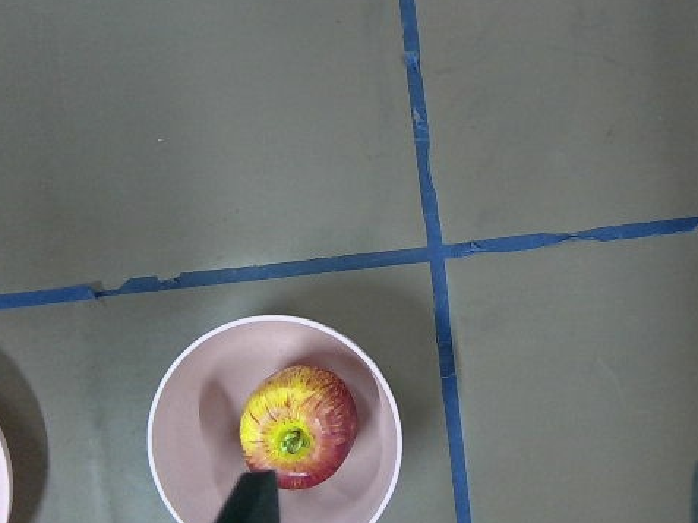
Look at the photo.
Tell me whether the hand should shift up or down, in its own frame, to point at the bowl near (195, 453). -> Down
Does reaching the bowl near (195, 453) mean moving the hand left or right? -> Left
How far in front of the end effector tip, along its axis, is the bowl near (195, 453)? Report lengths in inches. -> 10.4 inches
